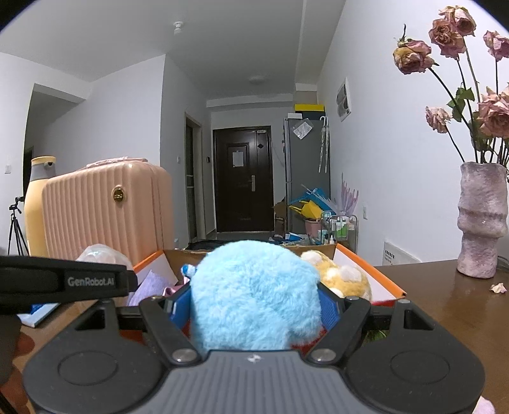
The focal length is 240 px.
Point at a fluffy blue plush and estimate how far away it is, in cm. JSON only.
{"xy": [254, 293], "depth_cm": 11.5}
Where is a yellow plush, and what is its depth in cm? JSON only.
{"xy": [344, 280], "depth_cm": 21.8}
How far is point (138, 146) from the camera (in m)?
2.412
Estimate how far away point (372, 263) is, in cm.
149.7
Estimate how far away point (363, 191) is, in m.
1.665
